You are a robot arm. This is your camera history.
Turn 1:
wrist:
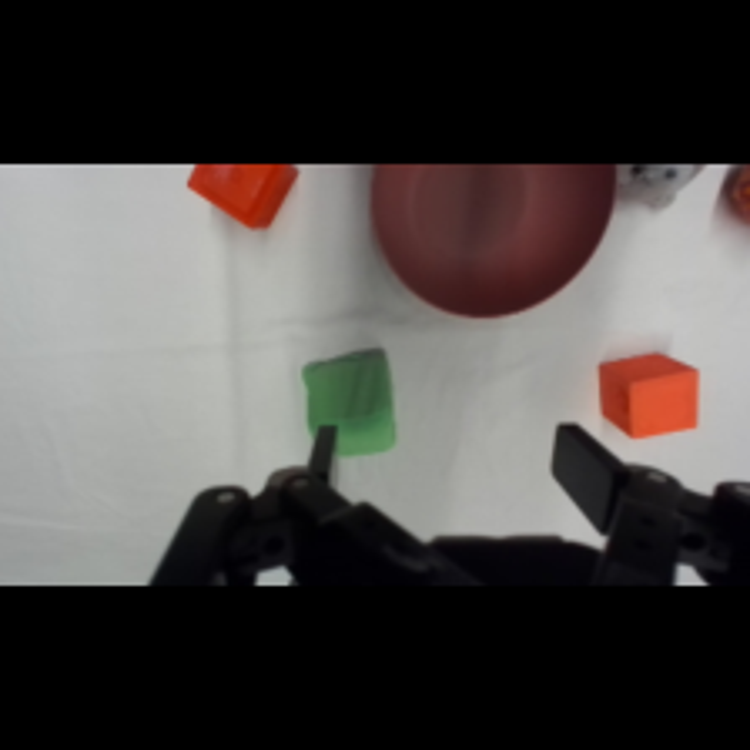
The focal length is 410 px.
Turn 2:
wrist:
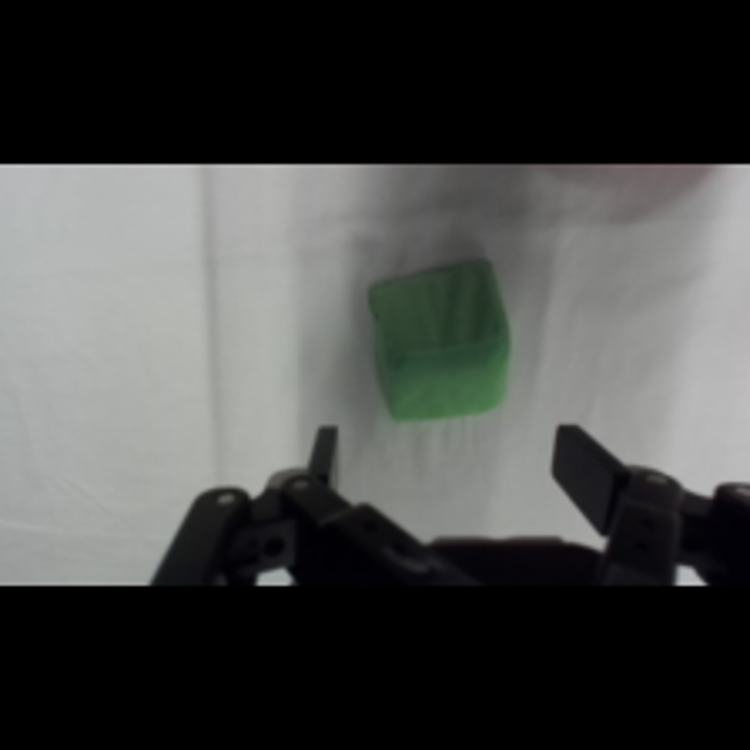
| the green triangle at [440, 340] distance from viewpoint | 9.4 inches. |
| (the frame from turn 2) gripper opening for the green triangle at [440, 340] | 3.1 inches. |
